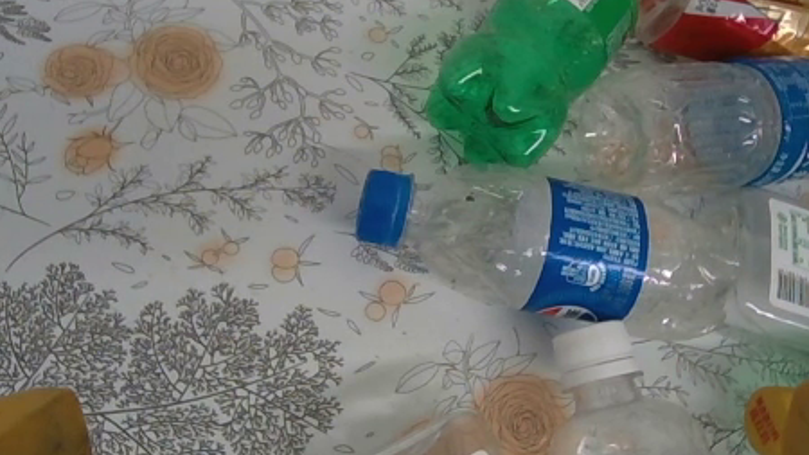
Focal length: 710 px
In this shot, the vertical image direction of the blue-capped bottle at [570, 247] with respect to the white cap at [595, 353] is up.
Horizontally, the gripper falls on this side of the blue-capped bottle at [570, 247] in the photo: left
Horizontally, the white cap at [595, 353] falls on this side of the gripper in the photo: right
